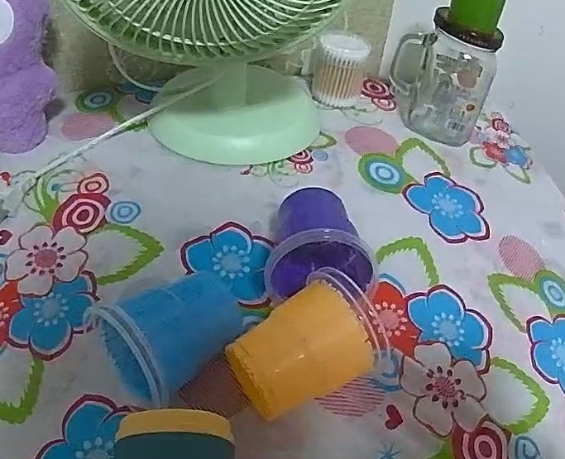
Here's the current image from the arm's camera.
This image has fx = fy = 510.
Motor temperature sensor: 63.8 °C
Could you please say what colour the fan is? Light green
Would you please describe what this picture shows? Blue, orange and purple plastic cups lie on a flowery cloth, with a light green fan, a container of cotton swabs, a glass jar with a handle and a fuzzy purple object behind them.
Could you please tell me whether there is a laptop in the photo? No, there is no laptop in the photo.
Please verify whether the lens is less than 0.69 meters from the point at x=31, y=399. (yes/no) Yes.
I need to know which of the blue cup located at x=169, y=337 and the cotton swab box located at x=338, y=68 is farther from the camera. My answer is the cotton swab box.
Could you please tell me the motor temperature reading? The motor temperature reading is 63.8 °C.
